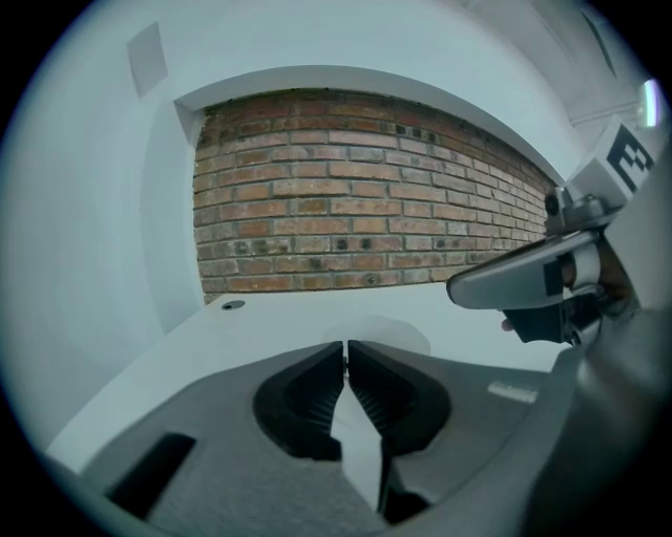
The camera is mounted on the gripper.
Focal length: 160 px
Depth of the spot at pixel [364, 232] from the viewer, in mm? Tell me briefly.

About 491mm from the camera.

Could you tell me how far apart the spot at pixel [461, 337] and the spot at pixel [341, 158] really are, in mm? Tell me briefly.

Estimated: 562mm.

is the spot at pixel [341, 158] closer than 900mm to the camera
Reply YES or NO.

YES

